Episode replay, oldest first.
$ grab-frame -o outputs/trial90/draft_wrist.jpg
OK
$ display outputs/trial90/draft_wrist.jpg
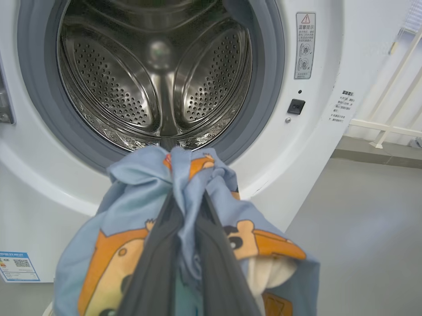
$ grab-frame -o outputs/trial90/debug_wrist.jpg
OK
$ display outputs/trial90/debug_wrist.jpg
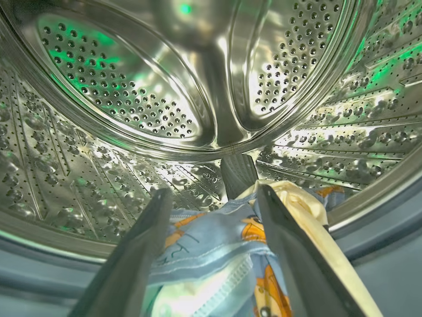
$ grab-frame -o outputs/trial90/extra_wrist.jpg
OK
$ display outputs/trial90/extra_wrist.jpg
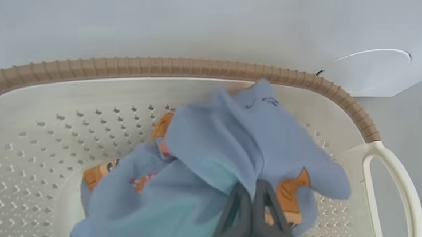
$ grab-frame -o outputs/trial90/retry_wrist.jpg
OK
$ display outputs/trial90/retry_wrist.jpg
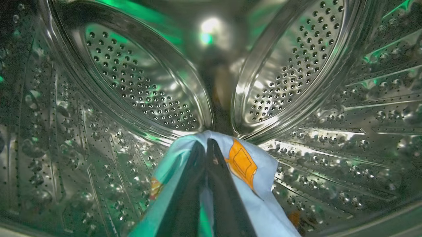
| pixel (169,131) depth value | 401 millimeters |
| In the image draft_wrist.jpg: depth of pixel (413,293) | 655 millimeters |
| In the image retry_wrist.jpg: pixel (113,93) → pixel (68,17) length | 142 millimeters |
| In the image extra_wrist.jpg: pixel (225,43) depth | 232 millimeters |
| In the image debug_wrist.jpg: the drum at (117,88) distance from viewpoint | 360 millimeters |
